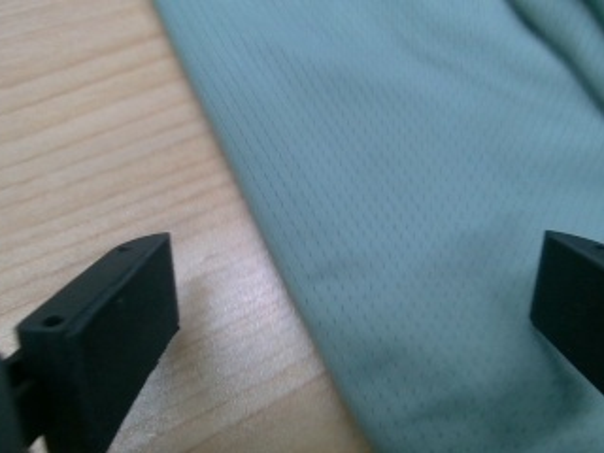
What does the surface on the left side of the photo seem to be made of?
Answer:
It seems to be made of light-coloured wood or a wood-look material.
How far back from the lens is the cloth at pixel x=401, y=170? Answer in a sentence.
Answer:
The depth of the cloth at pixel x=401, y=170 is 11.4 cm.
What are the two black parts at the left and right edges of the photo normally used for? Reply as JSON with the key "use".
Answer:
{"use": "gripping and holding objects"}
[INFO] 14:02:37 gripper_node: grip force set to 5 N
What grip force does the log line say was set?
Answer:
The grip force was set to 5 N.
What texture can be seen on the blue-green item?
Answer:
Rows of tiny dimples
